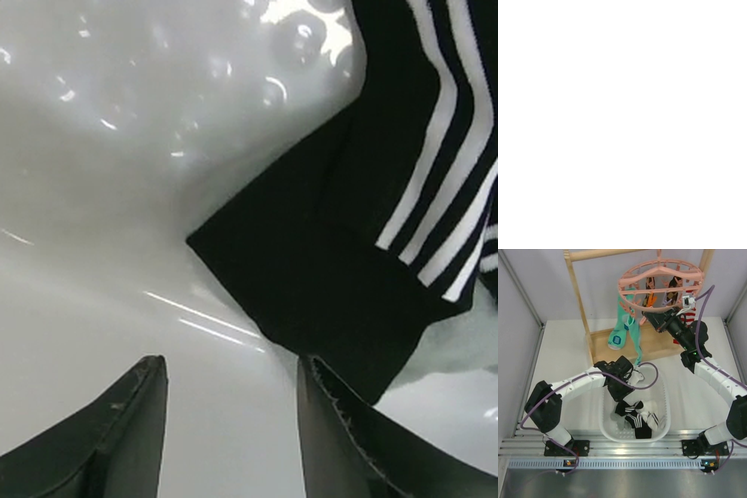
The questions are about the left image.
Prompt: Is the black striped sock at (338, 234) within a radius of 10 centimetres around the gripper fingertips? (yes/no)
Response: Yes.

